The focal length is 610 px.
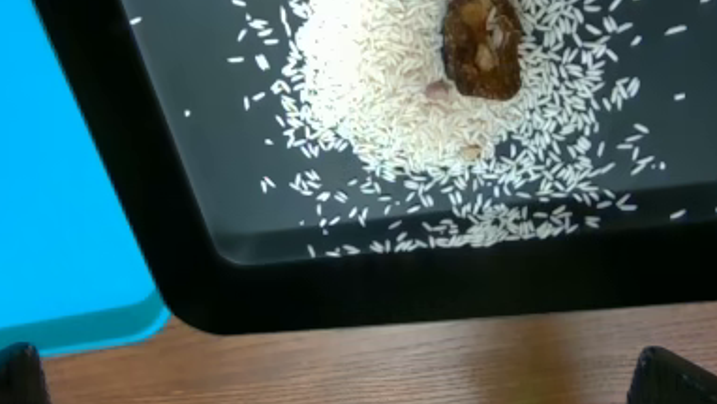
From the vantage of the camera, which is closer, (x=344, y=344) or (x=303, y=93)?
(x=303, y=93)

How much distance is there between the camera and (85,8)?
238 mm

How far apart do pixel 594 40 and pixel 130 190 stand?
20.0 centimetres

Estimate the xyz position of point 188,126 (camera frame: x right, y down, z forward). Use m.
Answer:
(-0.078, -0.035, 0.275)

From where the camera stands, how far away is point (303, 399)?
1.171 feet

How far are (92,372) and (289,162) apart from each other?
8.07 inches

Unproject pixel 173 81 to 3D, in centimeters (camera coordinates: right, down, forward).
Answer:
(-8.2, -5.4, 26.5)

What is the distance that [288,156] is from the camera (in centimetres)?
27.6

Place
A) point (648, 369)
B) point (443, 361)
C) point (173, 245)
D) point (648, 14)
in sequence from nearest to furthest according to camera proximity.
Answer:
point (648, 369)
point (648, 14)
point (173, 245)
point (443, 361)

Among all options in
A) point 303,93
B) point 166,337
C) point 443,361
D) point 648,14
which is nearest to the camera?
point 648,14

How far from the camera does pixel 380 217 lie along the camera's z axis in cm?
28.6

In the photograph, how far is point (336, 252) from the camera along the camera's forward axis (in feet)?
0.983

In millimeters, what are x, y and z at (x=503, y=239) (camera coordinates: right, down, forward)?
(66, 17, 282)

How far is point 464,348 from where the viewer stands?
1.049 ft

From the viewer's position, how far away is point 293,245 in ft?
0.990

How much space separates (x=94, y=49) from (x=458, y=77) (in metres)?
0.148

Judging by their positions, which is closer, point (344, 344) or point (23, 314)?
point (344, 344)

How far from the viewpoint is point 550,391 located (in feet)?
1.068

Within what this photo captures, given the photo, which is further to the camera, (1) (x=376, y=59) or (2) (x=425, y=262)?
(2) (x=425, y=262)

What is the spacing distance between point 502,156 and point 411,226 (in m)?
0.053

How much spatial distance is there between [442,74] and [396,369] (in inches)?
6.62

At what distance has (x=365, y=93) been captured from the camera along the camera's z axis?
254 millimetres

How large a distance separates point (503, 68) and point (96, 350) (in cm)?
28.8
